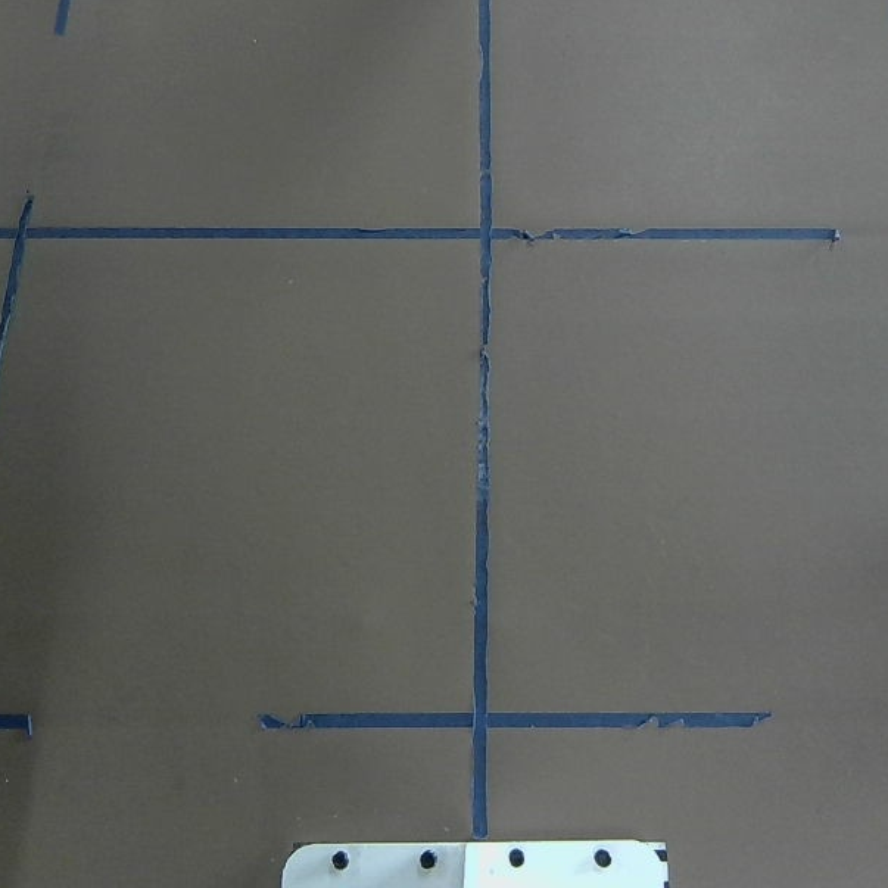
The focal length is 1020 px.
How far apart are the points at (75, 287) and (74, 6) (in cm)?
29.6
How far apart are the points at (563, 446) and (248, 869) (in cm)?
38.4
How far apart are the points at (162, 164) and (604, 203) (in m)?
0.400
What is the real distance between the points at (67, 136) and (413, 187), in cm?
32.1
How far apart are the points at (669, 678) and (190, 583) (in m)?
0.374
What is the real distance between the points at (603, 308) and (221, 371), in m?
0.326
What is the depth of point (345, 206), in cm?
90.8
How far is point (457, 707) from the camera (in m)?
0.762
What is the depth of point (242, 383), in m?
0.851
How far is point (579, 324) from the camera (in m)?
0.871
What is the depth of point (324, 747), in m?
0.747
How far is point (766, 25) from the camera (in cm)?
98.0
